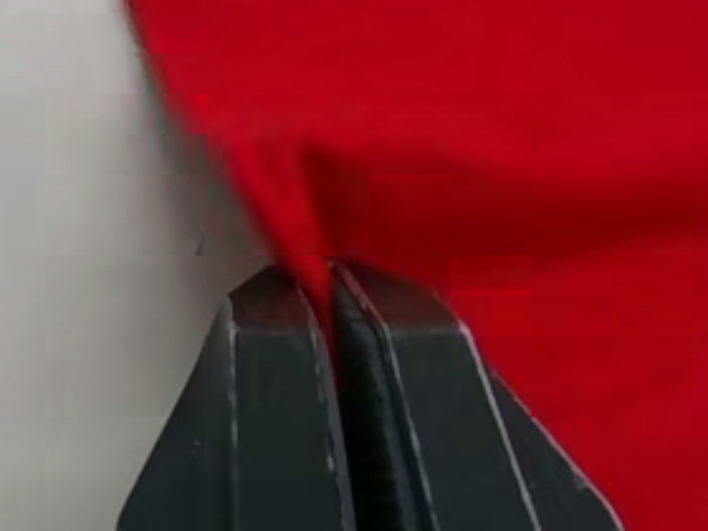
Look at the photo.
Do you think the spot at pixel <261, 13> or the spot at pixel <322, 307> is closer to the camera?
A. the spot at pixel <322, 307> B. the spot at pixel <261, 13>
A. the spot at pixel <322, 307>
The spot at pixel <274, 400> vs the spot at pixel <539, 8>, which is nearer the lens?
A. the spot at pixel <539, 8> B. the spot at pixel <274, 400>
B. the spot at pixel <274, 400>
Range to the spot at pixel <127, 67>?
A. 11.6 cm B. 6.7 cm
A. 11.6 cm
Find the distance between the spot at pixel <274, 400> and the spot at pixel <261, 13>.
A. 13.1 cm B. 6.7 cm C. 1.8 cm D. 3.4 cm
B. 6.7 cm
Work out how far the spot at pixel <299, 18> is from the camera's viewpoint.
A. 22.2 cm B. 73.5 cm C. 12.2 cm D. 40.4 cm
C. 12.2 cm
Less than 5 cm from the camera: is that where the spot at pixel <360, 228> is?
A. No B. Yes
A. No
Work out how far the spot at pixel <360, 228> is from the spot at pixel <539, 8>.
A. 2.3 cm B. 4.7 cm
B. 4.7 cm
